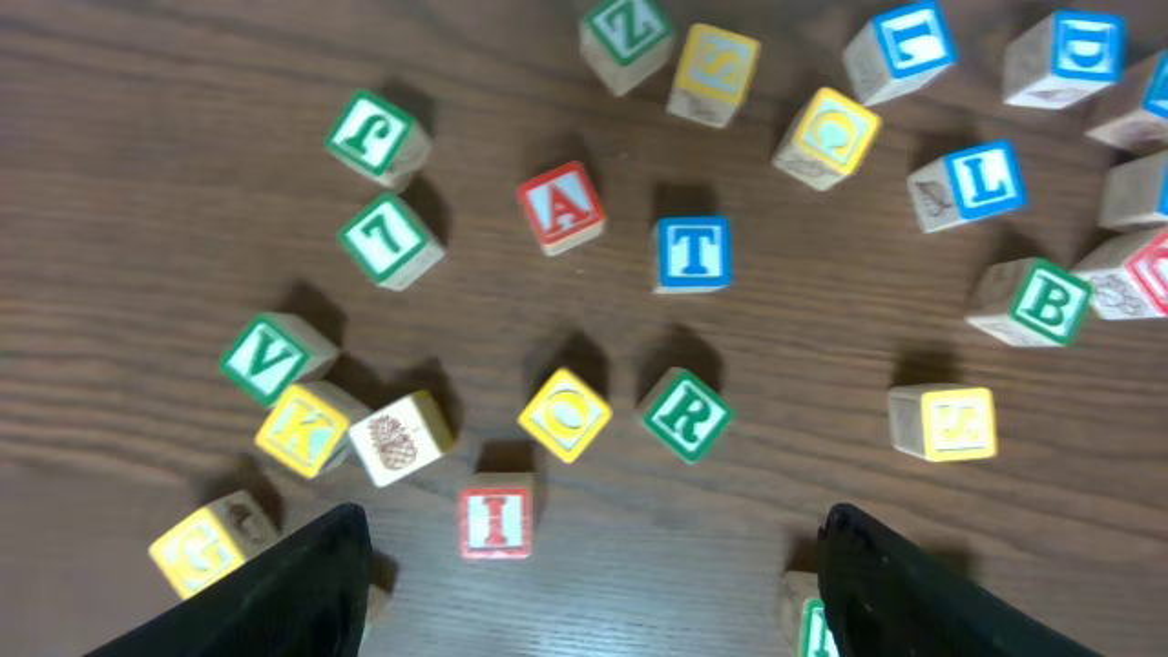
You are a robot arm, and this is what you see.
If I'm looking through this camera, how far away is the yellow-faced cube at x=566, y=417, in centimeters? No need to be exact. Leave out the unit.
25
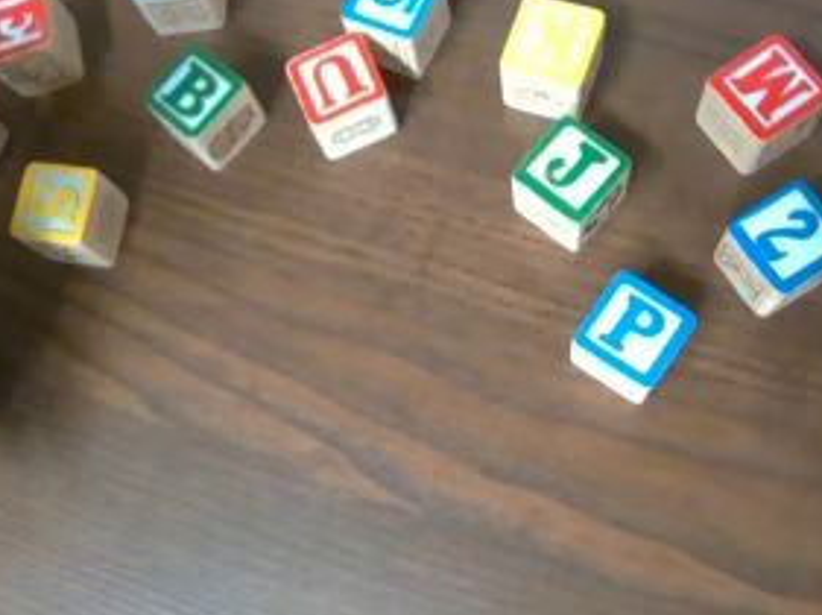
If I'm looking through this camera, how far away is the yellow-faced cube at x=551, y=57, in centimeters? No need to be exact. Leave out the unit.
33
